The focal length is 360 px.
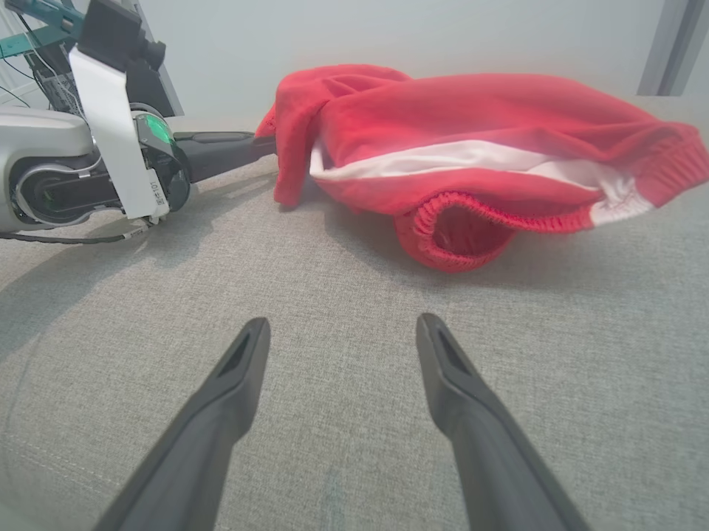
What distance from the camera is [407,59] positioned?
2.228 feet

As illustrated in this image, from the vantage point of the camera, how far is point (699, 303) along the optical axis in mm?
164

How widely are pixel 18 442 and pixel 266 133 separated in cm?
25.0

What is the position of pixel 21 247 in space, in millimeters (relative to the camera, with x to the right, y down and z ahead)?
(-275, -16, 286)

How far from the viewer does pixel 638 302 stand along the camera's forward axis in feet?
0.551

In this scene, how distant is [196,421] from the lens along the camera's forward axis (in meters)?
0.066

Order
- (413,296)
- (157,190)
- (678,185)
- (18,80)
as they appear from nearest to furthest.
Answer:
1. (678,185)
2. (413,296)
3. (157,190)
4. (18,80)

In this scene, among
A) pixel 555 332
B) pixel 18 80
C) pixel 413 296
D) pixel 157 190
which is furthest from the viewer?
pixel 18 80

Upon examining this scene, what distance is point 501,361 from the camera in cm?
15.8

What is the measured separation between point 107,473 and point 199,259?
129 mm

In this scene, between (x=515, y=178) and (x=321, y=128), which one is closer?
(x=515, y=178)

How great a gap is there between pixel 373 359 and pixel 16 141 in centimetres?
22.2

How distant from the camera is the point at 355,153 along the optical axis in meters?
0.192

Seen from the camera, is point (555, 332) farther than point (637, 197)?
Yes

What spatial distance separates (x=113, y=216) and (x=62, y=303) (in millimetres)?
91

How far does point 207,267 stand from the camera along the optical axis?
227 millimetres

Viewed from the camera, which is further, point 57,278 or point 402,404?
point 57,278

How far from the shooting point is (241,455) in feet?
0.495

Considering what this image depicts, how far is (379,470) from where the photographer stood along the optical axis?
0.138 metres

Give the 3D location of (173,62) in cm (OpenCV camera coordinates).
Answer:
(-39.7, -44.7, 81.2)

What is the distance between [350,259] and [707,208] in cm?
20.2

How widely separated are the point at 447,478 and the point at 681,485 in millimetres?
79

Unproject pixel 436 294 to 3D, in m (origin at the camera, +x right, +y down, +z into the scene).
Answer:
(0.042, 0.015, 0.186)
